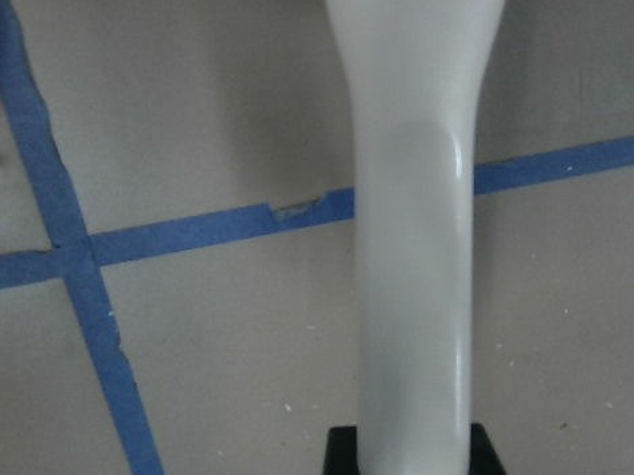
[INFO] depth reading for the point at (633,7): 0.175 m
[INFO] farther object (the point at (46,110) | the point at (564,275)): the point at (564,275)
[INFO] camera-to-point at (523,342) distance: 0.217 m
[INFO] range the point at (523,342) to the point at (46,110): 0.167 m
